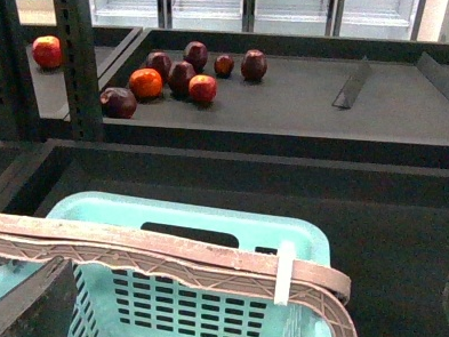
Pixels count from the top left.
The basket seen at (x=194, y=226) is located 38.0 centimeters from the end effector's fingertips.
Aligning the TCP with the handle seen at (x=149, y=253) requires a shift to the left.
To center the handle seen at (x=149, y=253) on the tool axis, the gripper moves 4.7 centimeters left and 10.0 centimeters down.
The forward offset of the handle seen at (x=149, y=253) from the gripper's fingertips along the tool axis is 12.6 centimeters.
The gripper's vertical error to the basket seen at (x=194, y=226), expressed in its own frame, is 21.8 centimeters down.
